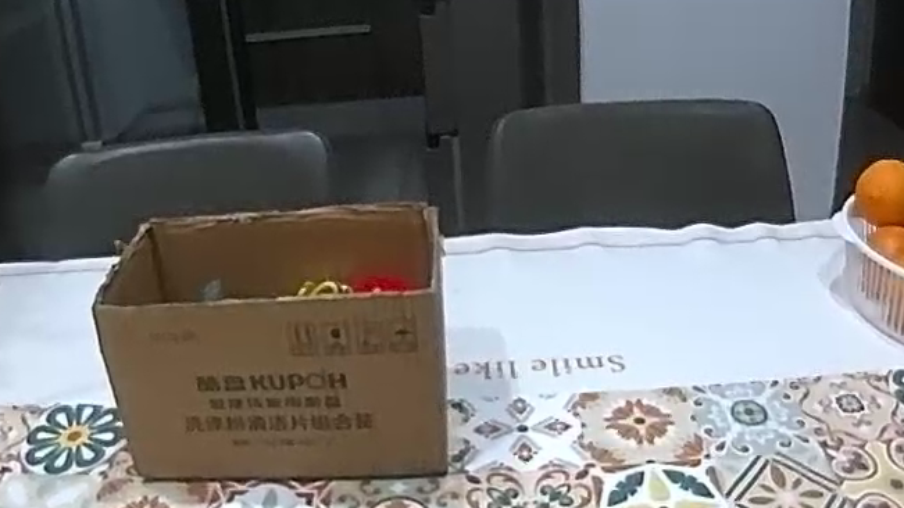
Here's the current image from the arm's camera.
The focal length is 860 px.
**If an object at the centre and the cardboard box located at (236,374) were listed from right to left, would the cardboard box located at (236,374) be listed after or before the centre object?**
after

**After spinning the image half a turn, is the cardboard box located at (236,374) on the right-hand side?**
yes

